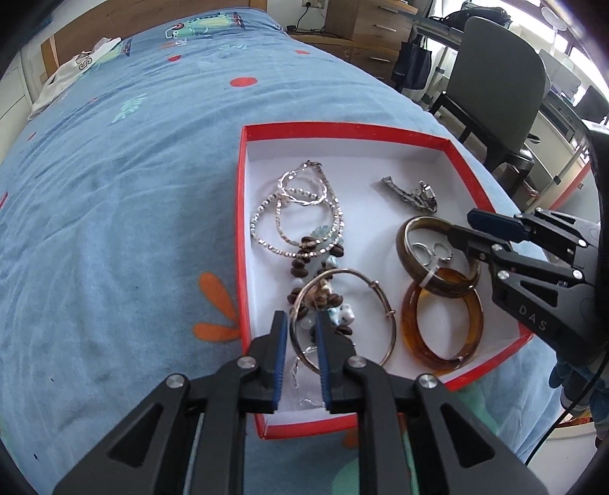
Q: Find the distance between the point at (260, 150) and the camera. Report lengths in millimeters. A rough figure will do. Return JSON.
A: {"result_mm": 182}
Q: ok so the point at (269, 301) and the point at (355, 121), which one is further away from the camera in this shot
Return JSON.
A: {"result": "point at (355, 121)"}
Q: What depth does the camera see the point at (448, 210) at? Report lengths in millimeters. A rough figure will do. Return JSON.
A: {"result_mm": 187}
